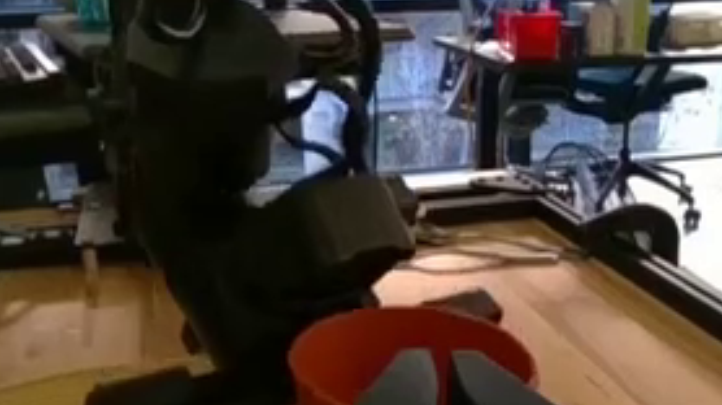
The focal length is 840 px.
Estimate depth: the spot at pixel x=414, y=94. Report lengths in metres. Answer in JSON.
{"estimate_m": 3.447}

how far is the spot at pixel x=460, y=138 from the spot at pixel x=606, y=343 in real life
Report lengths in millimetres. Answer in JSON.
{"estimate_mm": 2923}

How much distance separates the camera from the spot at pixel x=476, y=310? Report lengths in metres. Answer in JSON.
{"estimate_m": 0.354}

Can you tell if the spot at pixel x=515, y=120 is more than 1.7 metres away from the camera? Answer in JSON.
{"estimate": true}

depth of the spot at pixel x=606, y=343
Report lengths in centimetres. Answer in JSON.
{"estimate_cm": 54.4}

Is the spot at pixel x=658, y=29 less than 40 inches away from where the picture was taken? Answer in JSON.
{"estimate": false}

